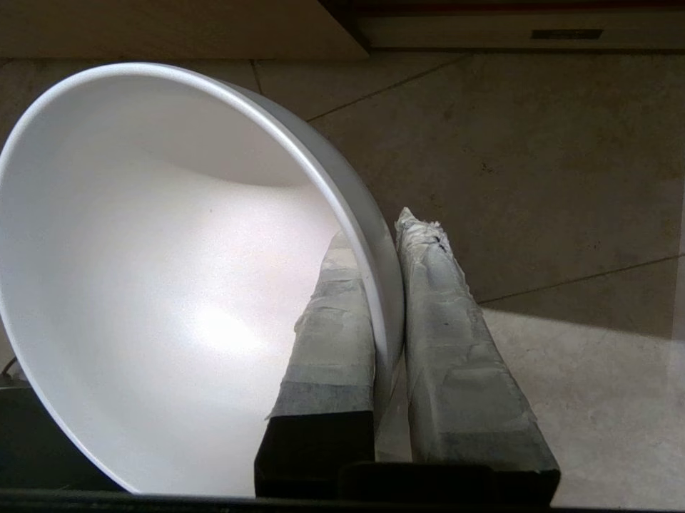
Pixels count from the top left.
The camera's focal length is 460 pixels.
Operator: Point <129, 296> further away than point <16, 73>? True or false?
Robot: false
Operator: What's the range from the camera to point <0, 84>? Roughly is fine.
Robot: approximately 914 millimeters
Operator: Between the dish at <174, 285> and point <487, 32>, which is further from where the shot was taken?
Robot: point <487, 32>
